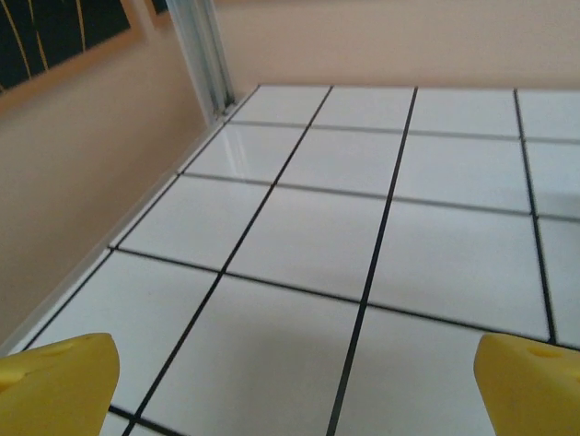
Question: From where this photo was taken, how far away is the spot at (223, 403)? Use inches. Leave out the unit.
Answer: 7.4

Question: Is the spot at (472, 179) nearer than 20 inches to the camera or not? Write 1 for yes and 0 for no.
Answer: 1

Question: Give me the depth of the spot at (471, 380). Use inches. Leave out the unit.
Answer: 7.1

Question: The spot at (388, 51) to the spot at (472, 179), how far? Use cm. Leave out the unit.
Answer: 20.1

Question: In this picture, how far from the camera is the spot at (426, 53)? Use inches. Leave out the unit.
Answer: 15.7

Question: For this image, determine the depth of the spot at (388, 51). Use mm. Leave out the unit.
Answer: 410

